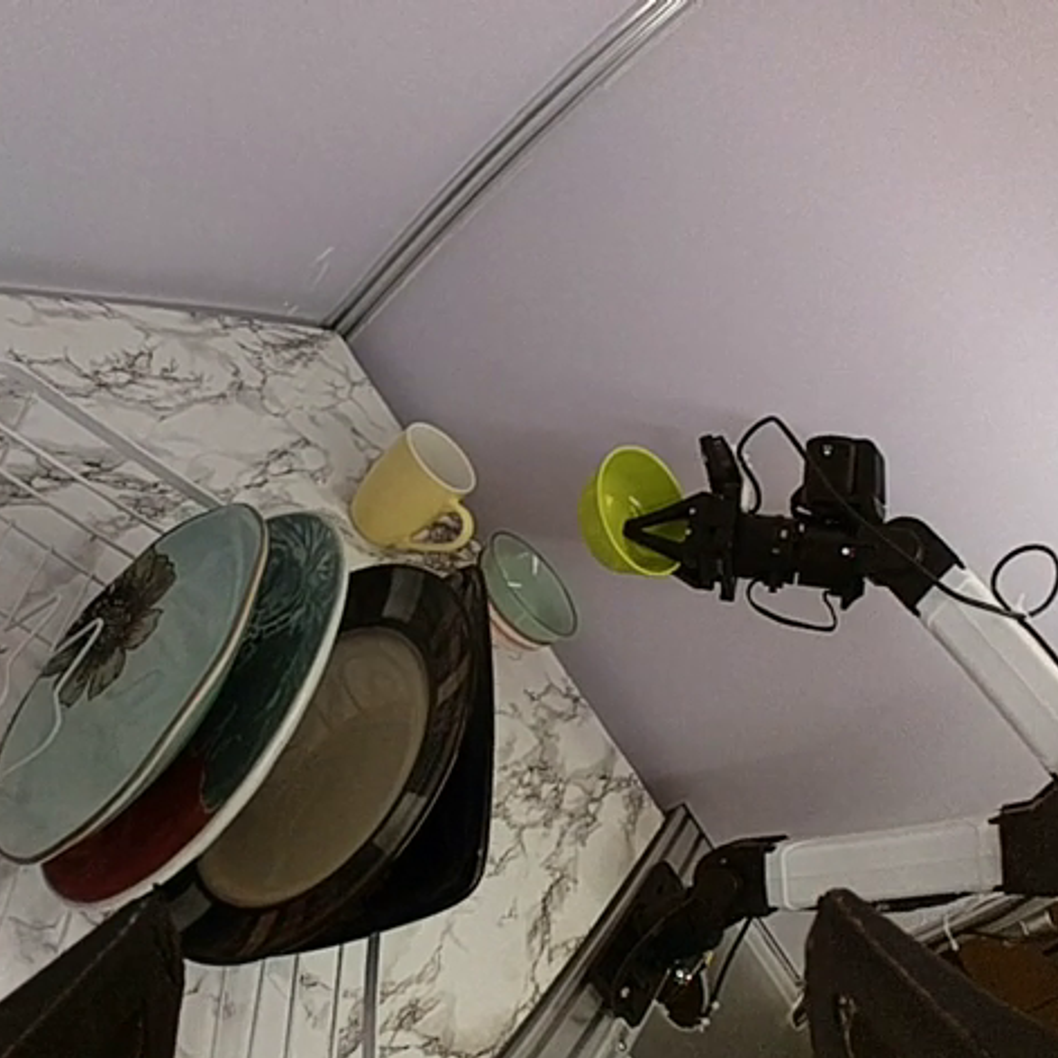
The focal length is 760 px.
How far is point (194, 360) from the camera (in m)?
0.669
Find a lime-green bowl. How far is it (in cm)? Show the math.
Location: (632, 484)
Opposite edges: (625, 572), (633, 448)
Apparent size = √((633 − 625)² + (572 − 448)²) = 124 px
Physical size ≈ 10.8 cm
Depth = focal length × physical size ÷ apparent size = 760 × 10.8 ÷ 124 = 66.2 cm
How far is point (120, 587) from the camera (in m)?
0.374
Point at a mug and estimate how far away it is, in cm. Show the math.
Location: (416, 484)
Opposite edges: (410, 548), (416, 423)
Apparent size = √((416 − 410)² + (548 − 423)²) = 125 px
Physical size ≈ 11.6 cm
Depth = focal length × physical size ÷ apparent size = 760 × 11.6 ÷ 125 = 70.5 cm
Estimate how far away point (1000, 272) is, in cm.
58.0
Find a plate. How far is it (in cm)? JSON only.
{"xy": [126, 690], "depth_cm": 27.7}
